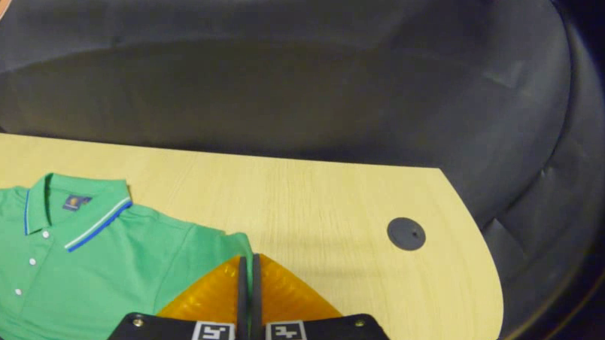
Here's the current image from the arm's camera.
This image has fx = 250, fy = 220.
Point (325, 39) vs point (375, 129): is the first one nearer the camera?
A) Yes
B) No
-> A
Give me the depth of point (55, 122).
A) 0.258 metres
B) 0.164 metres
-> A
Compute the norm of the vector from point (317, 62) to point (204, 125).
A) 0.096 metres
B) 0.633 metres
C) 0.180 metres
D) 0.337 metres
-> C
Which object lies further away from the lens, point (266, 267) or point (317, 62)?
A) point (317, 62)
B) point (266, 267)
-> A
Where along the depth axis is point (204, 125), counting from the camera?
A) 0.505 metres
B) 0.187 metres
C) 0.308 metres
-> C
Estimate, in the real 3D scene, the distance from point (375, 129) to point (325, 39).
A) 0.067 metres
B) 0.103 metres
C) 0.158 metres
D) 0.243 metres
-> C
